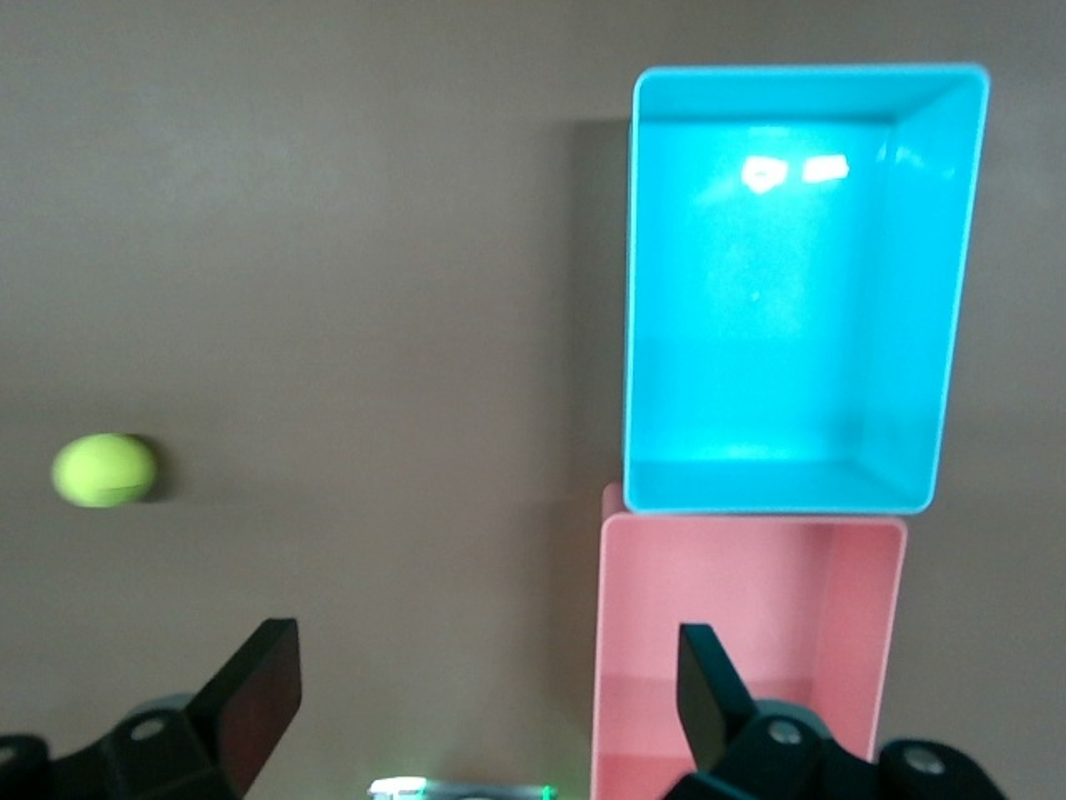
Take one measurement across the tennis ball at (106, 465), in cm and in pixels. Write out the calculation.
Real size ≈ 6.6 cm
Edge pixels: (106, 434), (106, 507)
Size in the image = 507 - 434 = 73 px
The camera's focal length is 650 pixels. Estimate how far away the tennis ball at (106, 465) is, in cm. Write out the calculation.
Distance = focal length × real size / size in the image = 650 × 6.6 / 73 = 58.8 cm
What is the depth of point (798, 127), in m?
0.525
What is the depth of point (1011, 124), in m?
0.521
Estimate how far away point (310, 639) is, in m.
0.647
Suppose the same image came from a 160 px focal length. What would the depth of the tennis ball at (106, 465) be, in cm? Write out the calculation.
Distance = focal length × real size / size in the image = 160 × 6.6 / 73 = 14.5 cm
